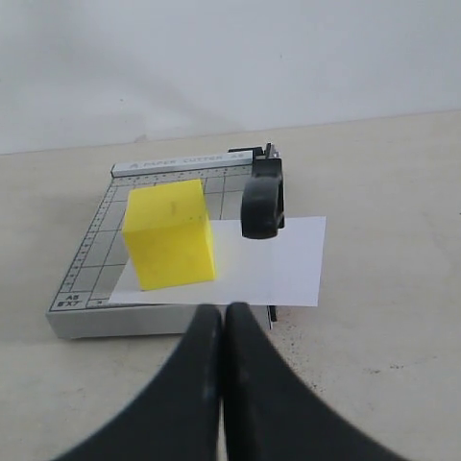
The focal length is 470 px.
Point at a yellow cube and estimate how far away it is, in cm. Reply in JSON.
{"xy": [165, 230], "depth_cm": 34.5}
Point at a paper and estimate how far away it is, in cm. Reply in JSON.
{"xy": [272, 271], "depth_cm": 37.4}
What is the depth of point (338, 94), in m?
0.622
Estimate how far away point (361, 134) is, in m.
0.609
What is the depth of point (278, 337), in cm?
36.9
